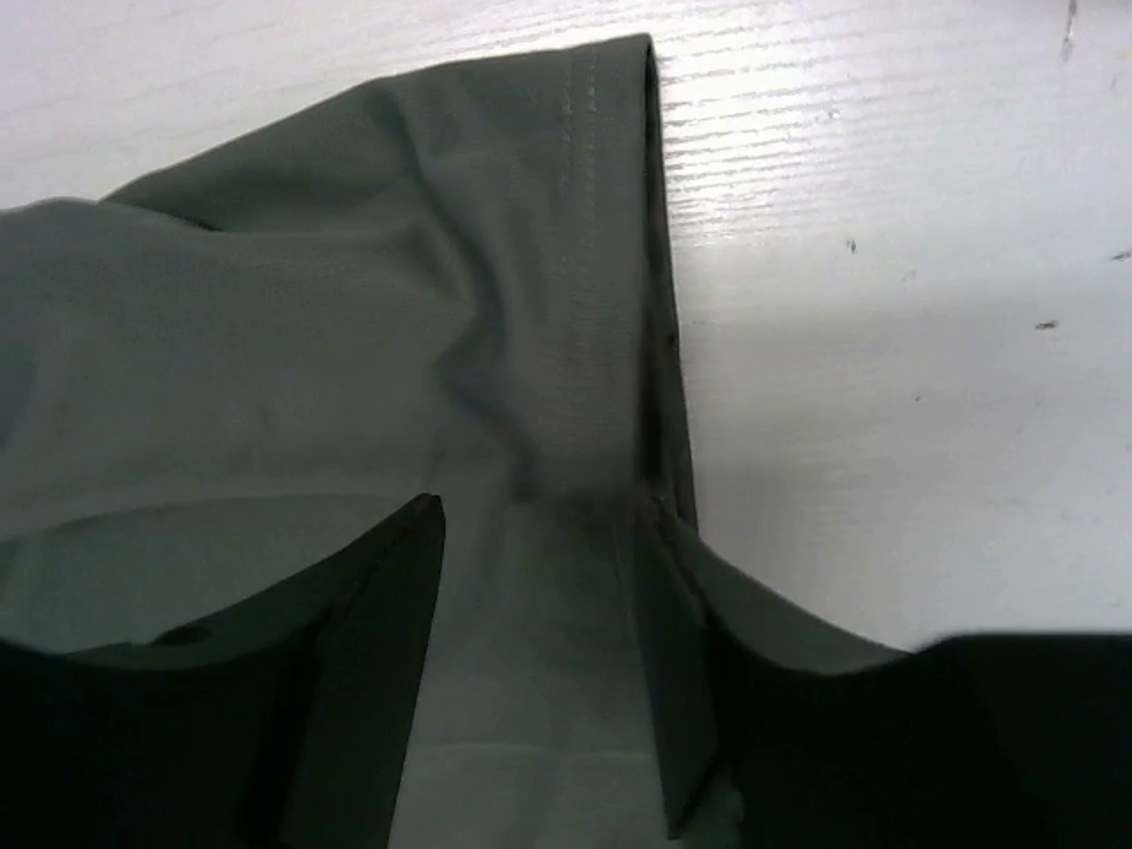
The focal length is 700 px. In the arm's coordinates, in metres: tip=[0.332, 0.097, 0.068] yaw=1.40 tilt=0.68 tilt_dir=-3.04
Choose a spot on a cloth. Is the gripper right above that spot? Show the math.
Cloth: pixel (372, 305)
Spot straight below the gripper: (581, 454)
Offset right in the image ≈ -0.063 m
Offset up in the image ≈ 0.040 m
Image right, in the arm's axes = (cos(yaw), sin(yaw)) = (cos(1.40), sin(1.40)) = (0.170, 0.985)
Image up, in the arm's axes = (-sin(yaw), cos(yaw)) = (-0.985, 0.170)
Move = offset right × image right + offset up × image up = -0.063 × (0.170, 0.985) + 0.040 × (-0.985, 0.170) = (-0.050, -0.055) m
Target = tip + move = (0.332, 0.097) + (-0.050, -0.055) = (0.282, 0.042) m
Distance to move = √((-0.050)² + (-0.055)²) = 0.074 m
Lined up (within 0.02 m)? 0.074 ≥ 0.02, so no
